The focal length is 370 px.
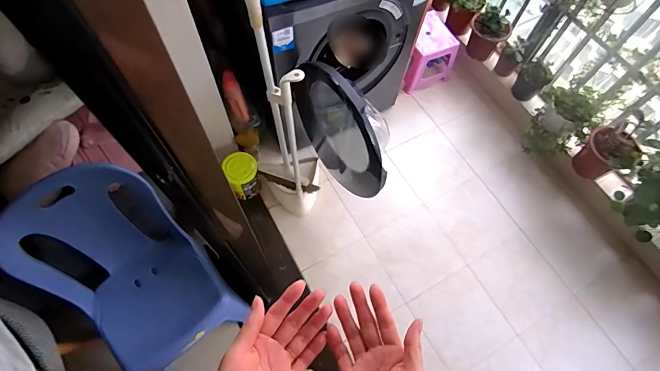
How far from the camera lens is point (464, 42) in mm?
1763

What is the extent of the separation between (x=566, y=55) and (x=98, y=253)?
6.067 feet

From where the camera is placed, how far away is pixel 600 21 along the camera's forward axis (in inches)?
53.89

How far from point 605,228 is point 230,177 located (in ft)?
4.936

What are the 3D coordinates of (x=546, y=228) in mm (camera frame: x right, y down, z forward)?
(946, 186, 1605)

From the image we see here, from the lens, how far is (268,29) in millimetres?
1010

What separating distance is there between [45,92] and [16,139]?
12.6 cm

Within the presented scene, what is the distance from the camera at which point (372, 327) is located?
42.5cm

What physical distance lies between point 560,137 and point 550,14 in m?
0.513

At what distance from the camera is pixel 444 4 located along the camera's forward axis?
1.903 meters

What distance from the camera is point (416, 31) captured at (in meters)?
1.423

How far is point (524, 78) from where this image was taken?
165.7 cm

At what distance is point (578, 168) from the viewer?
1.524 metres

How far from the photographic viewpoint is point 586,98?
1.479m

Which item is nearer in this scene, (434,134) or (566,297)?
(566,297)

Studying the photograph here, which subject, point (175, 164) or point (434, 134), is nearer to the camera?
point (175, 164)

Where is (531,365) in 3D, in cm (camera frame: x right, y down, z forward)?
(71.7, 63.9, 130.6)

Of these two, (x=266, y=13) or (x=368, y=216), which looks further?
(x=368, y=216)

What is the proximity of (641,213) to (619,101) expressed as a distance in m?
0.432

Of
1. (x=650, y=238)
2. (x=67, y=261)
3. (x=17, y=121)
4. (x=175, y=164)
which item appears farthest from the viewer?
(x=650, y=238)

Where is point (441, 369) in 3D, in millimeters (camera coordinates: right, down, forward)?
(401, 660, 1317)

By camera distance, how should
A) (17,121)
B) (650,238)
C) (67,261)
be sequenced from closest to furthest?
(17,121)
(67,261)
(650,238)

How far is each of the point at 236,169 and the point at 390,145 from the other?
733 millimetres
